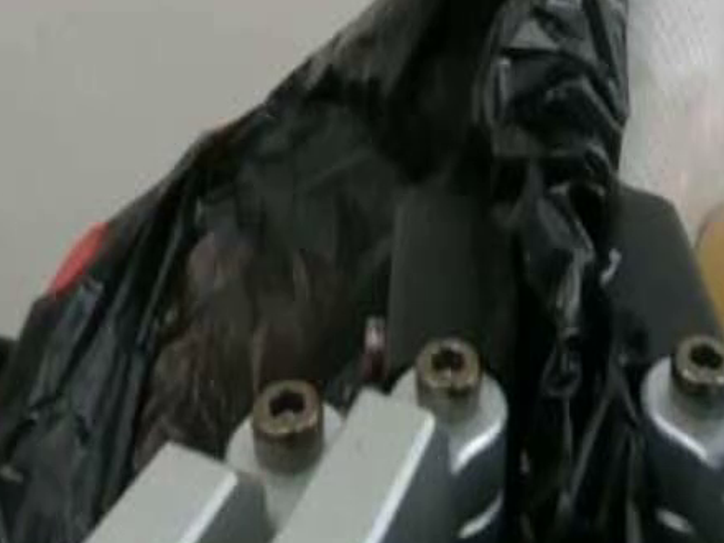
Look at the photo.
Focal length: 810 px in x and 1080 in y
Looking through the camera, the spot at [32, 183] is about 88.3 cm away.
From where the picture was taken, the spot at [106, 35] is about 83.5 cm away.
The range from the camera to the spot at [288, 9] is 84.3 cm.
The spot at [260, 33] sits 84.9 cm from the camera.
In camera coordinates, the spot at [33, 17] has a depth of 82.3 cm.
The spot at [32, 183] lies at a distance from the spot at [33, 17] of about 13.6 cm.
